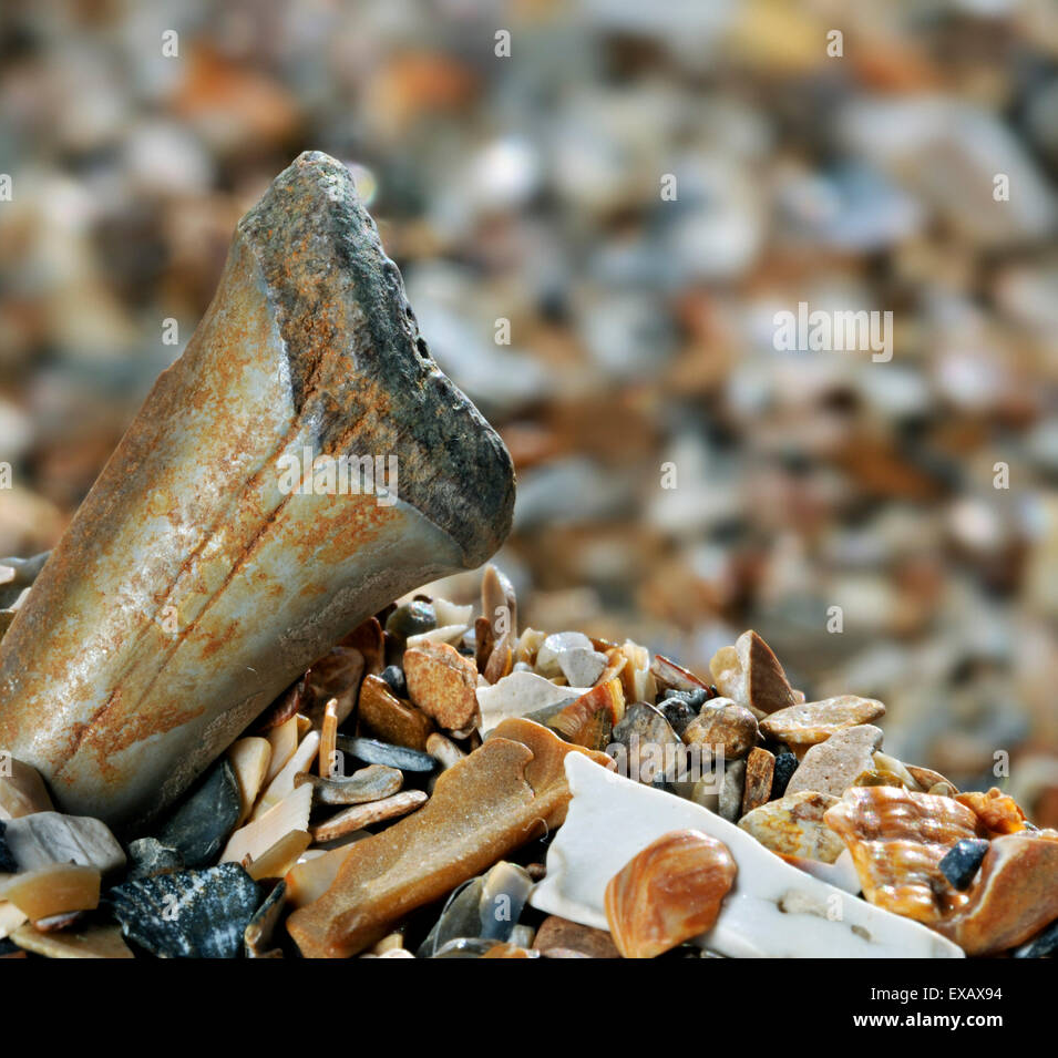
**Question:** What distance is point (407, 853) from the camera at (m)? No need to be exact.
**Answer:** 0.10m or so.

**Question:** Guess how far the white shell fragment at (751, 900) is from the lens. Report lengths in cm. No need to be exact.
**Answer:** Estimated at 9cm.

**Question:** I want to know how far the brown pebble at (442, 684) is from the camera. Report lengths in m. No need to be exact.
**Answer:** Its depth is about 0.11m.

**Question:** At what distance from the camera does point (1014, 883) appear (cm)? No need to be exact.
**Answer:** It's about 9cm away.

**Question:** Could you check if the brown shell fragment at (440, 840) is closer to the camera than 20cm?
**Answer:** yes

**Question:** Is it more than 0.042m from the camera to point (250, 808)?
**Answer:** yes

